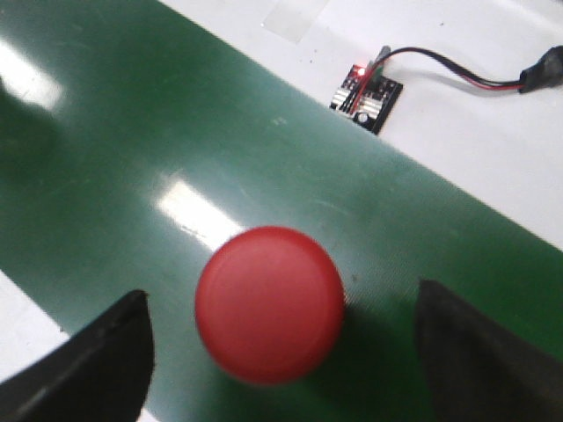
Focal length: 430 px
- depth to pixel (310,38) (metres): 0.290
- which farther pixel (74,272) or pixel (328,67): pixel (328,67)
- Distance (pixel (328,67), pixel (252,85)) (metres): 0.091
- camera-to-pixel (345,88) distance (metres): 0.269
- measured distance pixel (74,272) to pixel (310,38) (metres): 0.204
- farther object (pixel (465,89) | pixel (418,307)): pixel (465,89)
